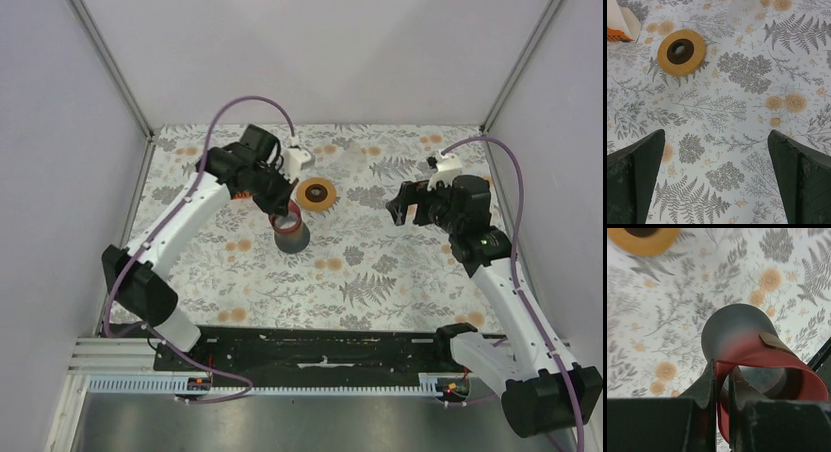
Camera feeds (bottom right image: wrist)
Query: What is the Euclidean distance between the jar near column 737, row 330 and point column 760, row 433 in centimetres? Digits only.
Result: 14.1
Query: Find which of point column 760, row 433 and the jar near column 737, row 330 lies farther from the camera.
Result: jar near column 737, row 330
Query: What's the distance to point column 632, row 365 from the camera position in centimetres? Digits only.
Result: 35.2
